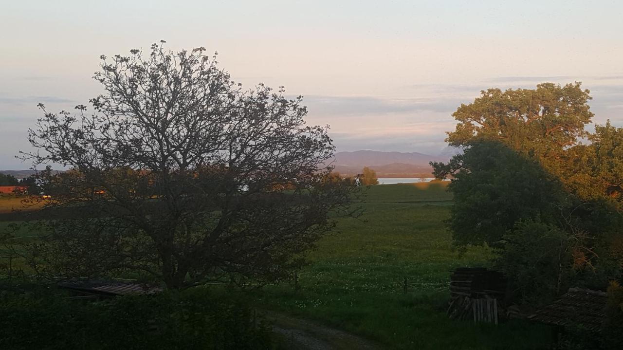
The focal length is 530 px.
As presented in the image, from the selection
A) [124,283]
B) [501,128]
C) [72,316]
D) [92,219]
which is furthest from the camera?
[501,128]

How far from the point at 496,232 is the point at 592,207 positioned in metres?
4.49

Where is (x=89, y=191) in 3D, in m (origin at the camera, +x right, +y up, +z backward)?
(-6.83, -0.49, -16.19)

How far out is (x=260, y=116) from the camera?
17.6m

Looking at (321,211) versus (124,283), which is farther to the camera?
(124,283)

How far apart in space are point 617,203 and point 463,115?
1217 centimetres

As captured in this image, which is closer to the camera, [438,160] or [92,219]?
[92,219]

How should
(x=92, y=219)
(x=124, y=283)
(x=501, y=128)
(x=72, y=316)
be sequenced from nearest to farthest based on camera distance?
1. (x=72, y=316)
2. (x=92, y=219)
3. (x=124, y=283)
4. (x=501, y=128)

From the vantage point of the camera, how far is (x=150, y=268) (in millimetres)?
17297

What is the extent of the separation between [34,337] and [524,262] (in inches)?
670

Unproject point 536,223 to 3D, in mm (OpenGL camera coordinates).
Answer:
(8690, -1879, -20328)

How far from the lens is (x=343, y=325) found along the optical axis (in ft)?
68.9

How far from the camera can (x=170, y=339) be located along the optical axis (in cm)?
1463

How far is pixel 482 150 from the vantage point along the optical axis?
25750 millimetres

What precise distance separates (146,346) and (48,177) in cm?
602

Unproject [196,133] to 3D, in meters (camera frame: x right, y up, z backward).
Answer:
(-3.65, 1.31, -16.72)

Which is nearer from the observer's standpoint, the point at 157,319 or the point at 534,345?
the point at 157,319

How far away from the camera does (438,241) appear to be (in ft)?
152

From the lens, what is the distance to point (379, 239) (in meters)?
49.0

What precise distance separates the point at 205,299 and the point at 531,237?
12.3 metres

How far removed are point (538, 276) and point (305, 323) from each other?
922cm

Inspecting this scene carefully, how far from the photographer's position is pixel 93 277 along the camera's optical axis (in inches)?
632

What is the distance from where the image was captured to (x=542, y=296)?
1980cm
